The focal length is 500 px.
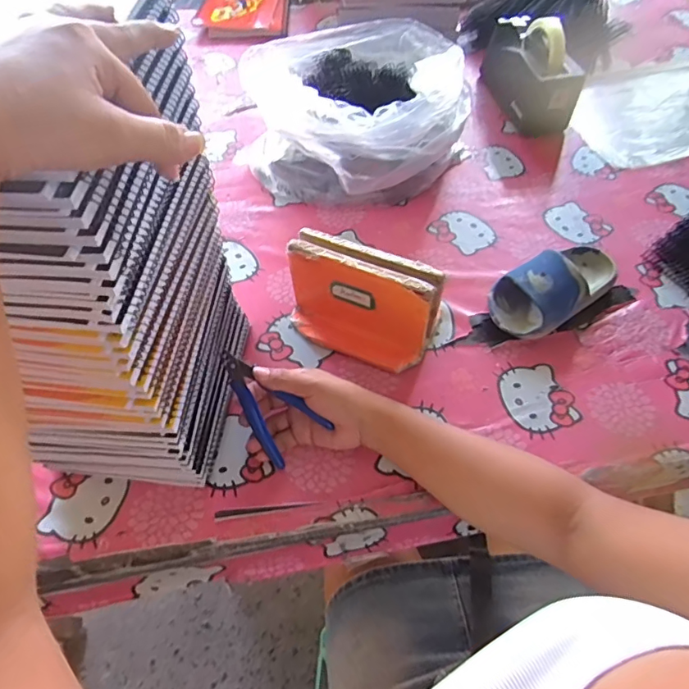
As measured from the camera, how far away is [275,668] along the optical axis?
110.1 centimetres

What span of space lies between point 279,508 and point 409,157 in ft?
1.391

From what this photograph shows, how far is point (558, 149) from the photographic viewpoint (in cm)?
76.8

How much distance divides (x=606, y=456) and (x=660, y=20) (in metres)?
1.075

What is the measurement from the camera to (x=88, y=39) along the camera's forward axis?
0.218 m

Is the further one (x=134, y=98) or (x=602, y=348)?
(x=602, y=348)

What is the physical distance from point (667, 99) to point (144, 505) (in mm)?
1039

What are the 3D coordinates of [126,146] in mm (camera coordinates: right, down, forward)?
(-98, -89, 224)

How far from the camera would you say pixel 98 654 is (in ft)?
3.728

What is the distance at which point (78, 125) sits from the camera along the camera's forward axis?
20.6 cm

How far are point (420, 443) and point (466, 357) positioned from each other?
0.151m

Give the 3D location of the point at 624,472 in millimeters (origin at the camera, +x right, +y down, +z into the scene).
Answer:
(272, 124, 482)

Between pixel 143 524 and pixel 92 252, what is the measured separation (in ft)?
0.972

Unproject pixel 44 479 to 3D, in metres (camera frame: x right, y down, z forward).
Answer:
(-0.291, 0.131, 0.483)

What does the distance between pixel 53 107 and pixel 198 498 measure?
0.364m

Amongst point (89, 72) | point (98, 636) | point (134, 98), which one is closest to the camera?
point (89, 72)

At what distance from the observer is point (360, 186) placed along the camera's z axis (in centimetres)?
60.2

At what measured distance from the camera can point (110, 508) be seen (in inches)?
18.43

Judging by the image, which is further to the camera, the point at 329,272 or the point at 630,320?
the point at 630,320

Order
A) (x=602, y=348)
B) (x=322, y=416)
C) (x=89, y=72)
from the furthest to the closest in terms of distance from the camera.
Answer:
(x=602, y=348) > (x=322, y=416) > (x=89, y=72)

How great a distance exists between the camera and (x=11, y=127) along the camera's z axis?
191 millimetres

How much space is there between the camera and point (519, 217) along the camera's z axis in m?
0.683

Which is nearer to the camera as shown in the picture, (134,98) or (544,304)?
(134,98)
